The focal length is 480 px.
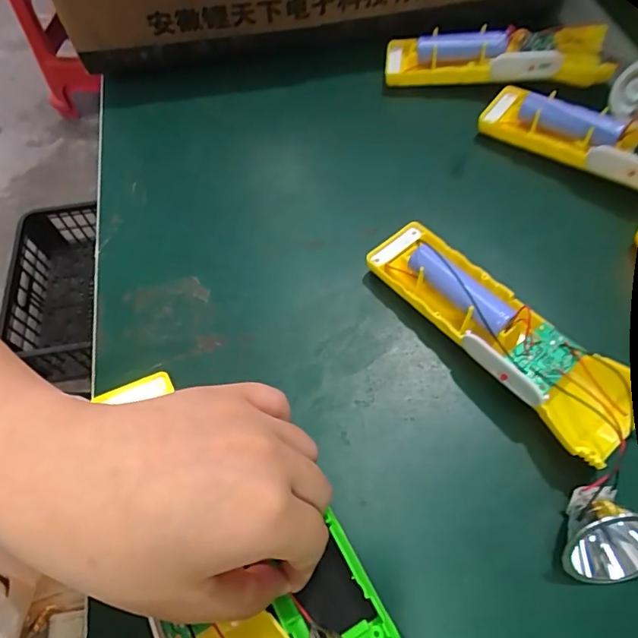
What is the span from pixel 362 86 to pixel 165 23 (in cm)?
16.2

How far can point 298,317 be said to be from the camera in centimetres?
29.2

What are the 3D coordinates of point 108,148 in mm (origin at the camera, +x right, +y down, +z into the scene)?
(-164, -134, 373)

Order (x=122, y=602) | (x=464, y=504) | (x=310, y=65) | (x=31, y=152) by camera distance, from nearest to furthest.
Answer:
(x=122, y=602), (x=464, y=504), (x=310, y=65), (x=31, y=152)

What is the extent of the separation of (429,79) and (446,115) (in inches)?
1.29

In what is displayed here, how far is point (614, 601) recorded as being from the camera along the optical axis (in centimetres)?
21.1

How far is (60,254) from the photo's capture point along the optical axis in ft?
4.074

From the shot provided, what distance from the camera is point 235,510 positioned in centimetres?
15.7

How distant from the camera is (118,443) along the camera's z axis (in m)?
0.162

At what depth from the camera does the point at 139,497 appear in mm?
152

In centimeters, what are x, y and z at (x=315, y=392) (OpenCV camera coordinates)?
(-0.2, 4.2, 27.0)

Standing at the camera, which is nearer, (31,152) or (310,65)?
(310,65)

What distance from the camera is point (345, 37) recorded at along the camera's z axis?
0.399m

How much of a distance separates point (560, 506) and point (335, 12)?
37.6 cm

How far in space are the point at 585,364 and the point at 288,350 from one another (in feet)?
0.514

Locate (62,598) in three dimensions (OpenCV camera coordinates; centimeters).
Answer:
(-12.3, 13.4, 22.7)

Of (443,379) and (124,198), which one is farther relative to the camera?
(124,198)

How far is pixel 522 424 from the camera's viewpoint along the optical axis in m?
0.248

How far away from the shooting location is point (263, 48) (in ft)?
1.297

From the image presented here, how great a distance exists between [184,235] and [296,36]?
0.643 ft

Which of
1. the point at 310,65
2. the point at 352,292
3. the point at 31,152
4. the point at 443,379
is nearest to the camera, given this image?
the point at 443,379

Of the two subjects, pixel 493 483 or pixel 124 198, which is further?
pixel 124 198

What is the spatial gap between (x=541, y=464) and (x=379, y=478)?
0.270 ft
